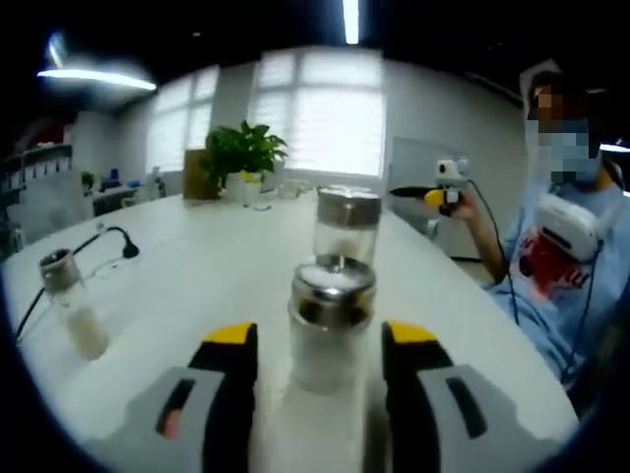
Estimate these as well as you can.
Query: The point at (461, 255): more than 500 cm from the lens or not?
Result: no
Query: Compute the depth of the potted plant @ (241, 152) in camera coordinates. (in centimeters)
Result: 76.6 cm
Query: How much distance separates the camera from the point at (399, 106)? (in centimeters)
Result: 203.0 cm
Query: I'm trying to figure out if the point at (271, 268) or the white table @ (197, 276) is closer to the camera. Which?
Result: the white table @ (197, 276)
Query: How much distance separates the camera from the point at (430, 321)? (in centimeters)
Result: 18.9 cm
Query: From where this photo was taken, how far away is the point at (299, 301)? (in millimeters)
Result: 92 mm
